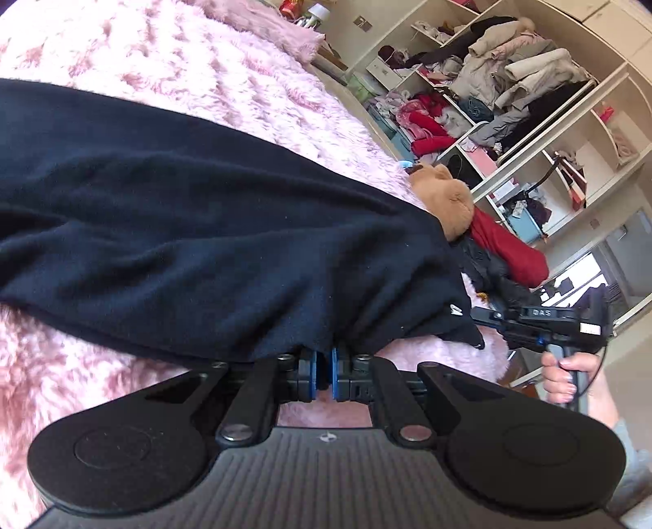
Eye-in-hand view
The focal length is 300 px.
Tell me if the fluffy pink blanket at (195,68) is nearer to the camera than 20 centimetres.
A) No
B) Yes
A
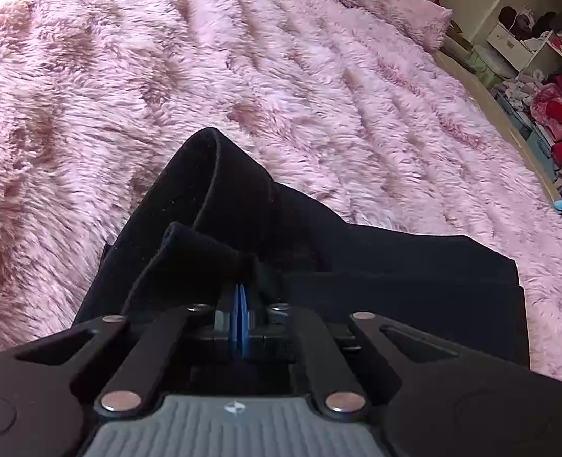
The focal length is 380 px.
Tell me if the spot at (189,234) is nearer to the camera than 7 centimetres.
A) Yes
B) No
B
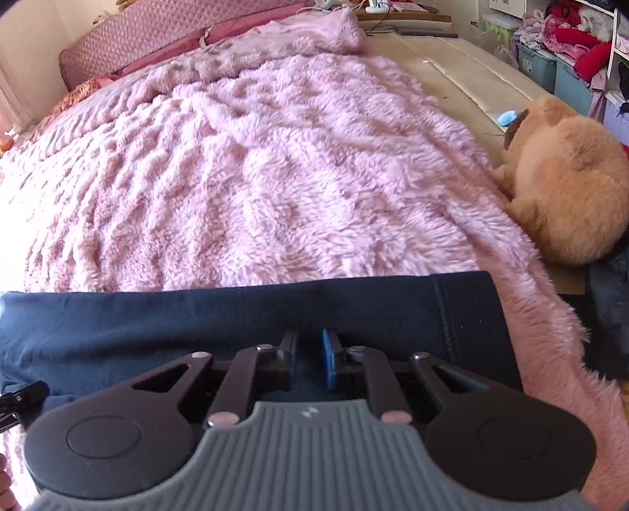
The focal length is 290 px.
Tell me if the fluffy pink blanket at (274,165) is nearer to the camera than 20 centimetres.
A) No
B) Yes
A
